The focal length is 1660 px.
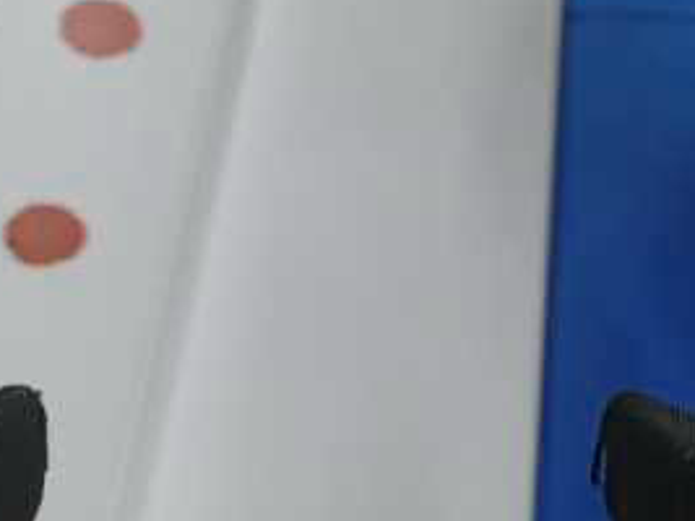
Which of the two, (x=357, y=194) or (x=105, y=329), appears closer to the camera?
(x=105, y=329)

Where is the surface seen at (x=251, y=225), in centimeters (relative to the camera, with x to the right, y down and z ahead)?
(-2.2, -0.8, 38.1)

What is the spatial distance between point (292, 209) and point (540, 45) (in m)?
0.084

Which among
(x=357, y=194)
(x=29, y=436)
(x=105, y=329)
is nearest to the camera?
(x=29, y=436)

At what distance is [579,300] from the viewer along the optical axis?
38.0cm

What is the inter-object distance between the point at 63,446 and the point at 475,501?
0.086 meters

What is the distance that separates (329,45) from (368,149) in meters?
0.034

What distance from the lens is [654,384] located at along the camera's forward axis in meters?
0.368

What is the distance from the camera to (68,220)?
0.353m

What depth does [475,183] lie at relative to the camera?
396 millimetres

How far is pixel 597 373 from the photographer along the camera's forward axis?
0.368 metres

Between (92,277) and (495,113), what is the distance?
116 millimetres

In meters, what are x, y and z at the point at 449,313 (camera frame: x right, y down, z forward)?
(0.023, 0.012, 0.372)

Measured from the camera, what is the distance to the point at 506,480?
13.71 inches

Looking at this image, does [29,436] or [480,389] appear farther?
[480,389]

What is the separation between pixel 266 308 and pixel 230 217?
1.05 inches

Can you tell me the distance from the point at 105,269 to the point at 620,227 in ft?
0.408

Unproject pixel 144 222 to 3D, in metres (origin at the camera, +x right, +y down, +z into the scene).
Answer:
(-0.044, -0.008, 0.356)

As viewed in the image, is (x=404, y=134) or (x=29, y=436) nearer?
(x=29, y=436)

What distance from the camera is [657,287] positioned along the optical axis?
15.14 inches

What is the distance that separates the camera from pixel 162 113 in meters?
0.374

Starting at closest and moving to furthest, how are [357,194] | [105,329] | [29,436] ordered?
1. [29,436]
2. [105,329]
3. [357,194]

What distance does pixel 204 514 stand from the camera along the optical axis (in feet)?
1.103
